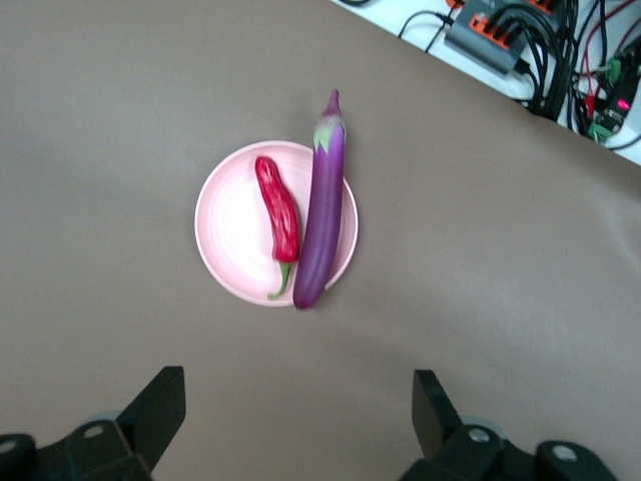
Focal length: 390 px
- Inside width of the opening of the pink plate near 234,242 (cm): 18.4 centimeters
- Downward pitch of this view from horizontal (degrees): 88°
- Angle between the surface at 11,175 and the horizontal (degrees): 0°
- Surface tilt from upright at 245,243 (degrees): 89°
